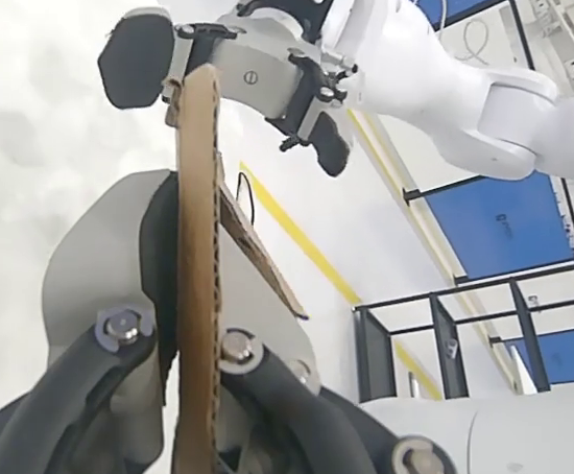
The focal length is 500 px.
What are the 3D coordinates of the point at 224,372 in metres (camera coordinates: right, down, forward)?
(-0.011, 0.024, 0.089)

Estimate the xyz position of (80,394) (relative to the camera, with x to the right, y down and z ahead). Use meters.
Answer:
(-0.032, 0.025, 0.076)

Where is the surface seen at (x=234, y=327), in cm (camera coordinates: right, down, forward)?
(-1.0, 1.8, 9.8)

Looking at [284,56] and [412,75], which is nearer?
[284,56]

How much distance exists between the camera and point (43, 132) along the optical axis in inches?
14.62

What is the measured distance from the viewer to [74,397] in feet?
0.25

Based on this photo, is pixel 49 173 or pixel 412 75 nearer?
pixel 49 173

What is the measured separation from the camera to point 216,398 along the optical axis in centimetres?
9.2

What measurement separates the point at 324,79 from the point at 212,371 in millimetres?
235

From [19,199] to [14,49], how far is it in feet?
0.43

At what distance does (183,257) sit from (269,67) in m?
0.22

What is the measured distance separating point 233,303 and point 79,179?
1.122 feet

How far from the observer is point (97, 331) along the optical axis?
0.278ft

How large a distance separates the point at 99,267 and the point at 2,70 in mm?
333

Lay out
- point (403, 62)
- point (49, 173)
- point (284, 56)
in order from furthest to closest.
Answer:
point (403, 62), point (49, 173), point (284, 56)

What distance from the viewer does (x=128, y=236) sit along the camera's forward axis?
104mm

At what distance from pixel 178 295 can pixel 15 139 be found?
311 millimetres

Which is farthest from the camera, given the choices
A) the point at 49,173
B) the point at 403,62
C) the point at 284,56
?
the point at 403,62

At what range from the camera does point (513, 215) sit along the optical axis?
13.441 feet

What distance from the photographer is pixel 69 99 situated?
408 mm

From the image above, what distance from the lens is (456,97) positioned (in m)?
0.50

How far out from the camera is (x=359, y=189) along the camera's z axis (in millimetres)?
3321
